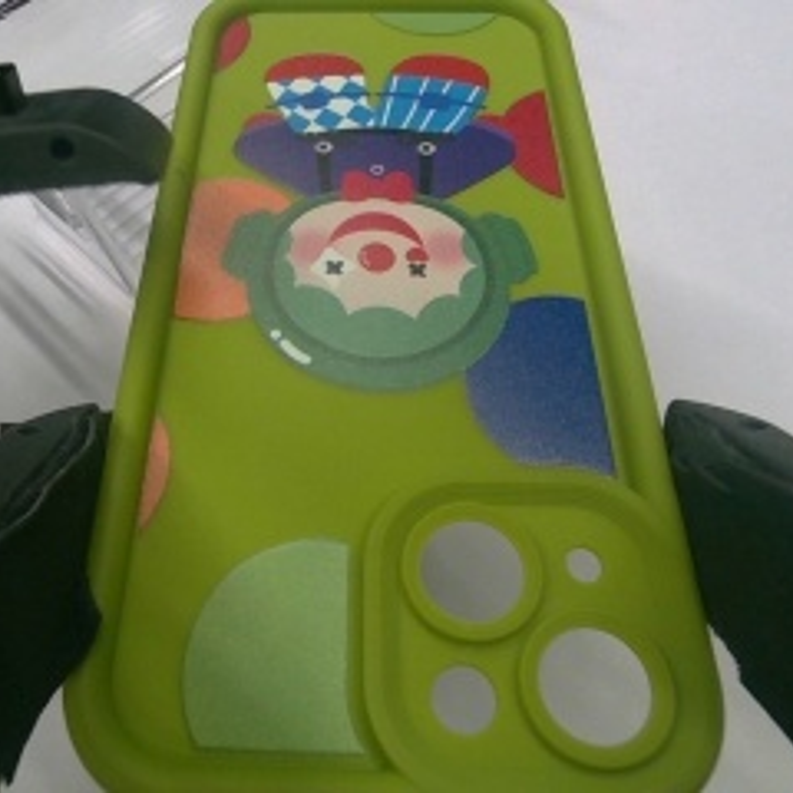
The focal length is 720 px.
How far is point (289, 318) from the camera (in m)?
0.095
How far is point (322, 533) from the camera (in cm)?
8.2
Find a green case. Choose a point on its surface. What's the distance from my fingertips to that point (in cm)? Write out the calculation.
Where the fingertips would meet: pixel (376, 438), depth ~ 11.2 cm
Green case: pixel (391, 569), depth ~ 7.9 cm
Forward = object depth - fingertip depth = 7.9 - 11.2 = -3.3 cm
Right of the fingertips ~ -0.1 cm
Down from the fingertips ~ 1.3 cm
Distance = sqrt(forward**2 + right**2 + down**2) = sqrt((-3.3)**2 + (-0.1)**2 + 1.3**2) = 3.5 cm
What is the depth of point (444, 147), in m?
0.111
